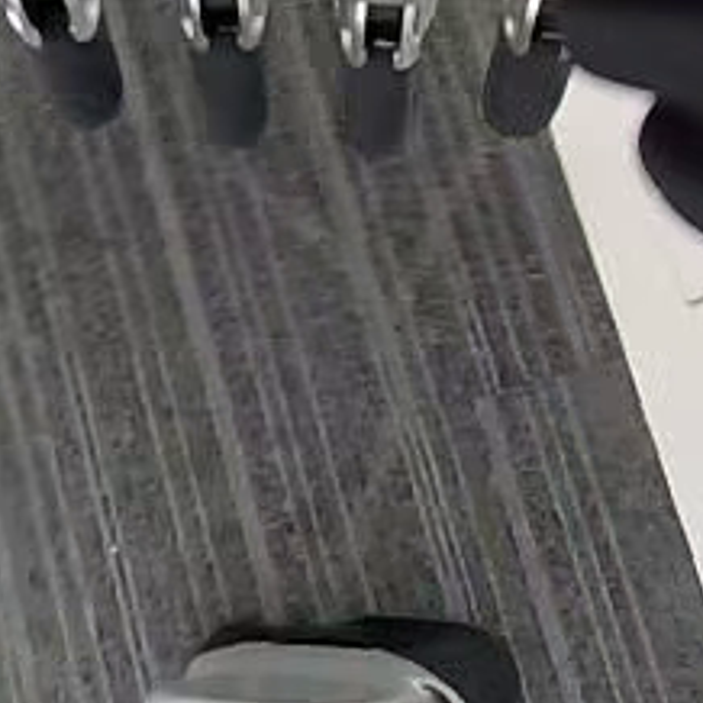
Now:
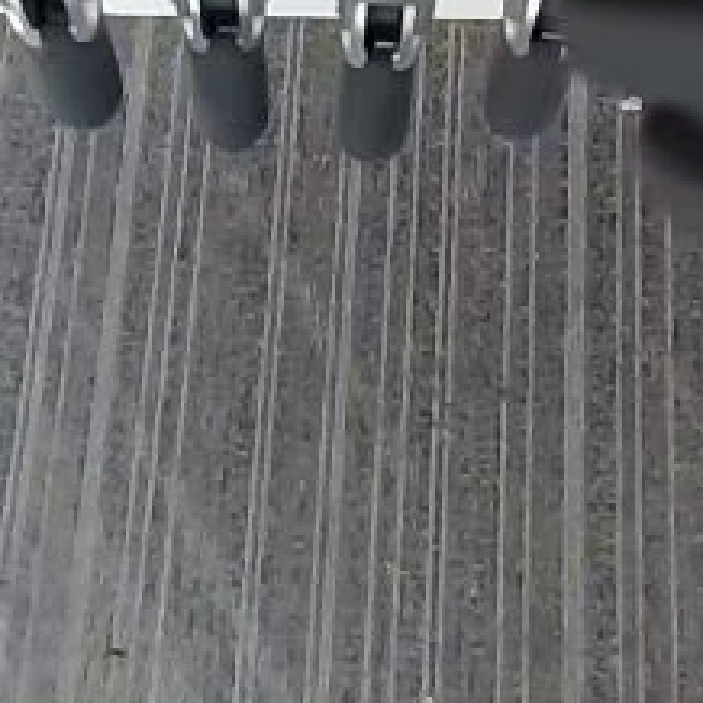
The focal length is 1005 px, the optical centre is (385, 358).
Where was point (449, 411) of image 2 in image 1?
[55, 278]
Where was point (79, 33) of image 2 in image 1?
on the gripper
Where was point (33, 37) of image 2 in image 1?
on the gripper
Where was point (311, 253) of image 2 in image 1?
out of view
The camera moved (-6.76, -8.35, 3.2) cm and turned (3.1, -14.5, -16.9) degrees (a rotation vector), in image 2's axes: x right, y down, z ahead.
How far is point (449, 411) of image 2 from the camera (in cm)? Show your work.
In image 1: (55, 278)
Lens distortion: small
Corrected for the turn = (55, 278) rotated by (-3.1, 14.5, 16.9) degrees = (345, 283)
Shift in y = 283 - 411 = -128 px
Pixels from centre = 283 - 358 = -75 px
Depth = (focal length * move down - pixels from centre * move ahead) / shift = (1005 * (-8.35) - (-75) * 3.2) / (-128) = (-8391.75 - (-240)) / (-128) = -8151.75 / (-128) = 63.7 cm
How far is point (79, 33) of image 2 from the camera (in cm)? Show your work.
In image 1: it moves with the camera, so can't triangulate
Estimated depth ≈ 16.3 cm
